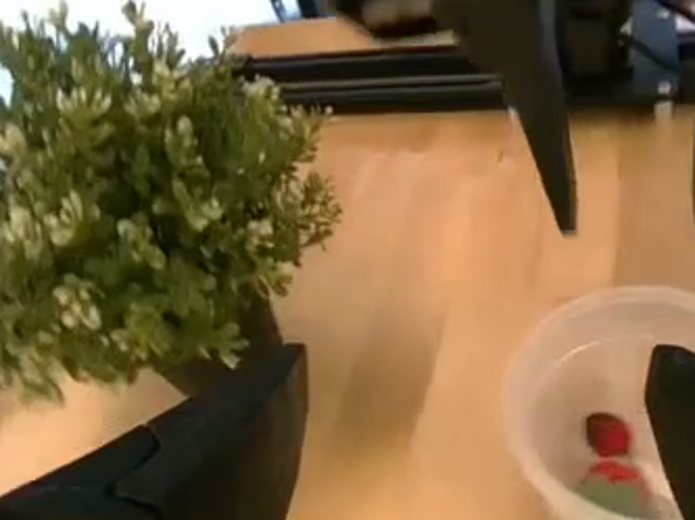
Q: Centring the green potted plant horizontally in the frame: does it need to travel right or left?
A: right
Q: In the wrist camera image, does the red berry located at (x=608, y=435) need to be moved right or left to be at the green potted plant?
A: left
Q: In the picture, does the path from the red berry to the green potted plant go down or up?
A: up
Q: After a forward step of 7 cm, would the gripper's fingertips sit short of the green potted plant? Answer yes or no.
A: yes
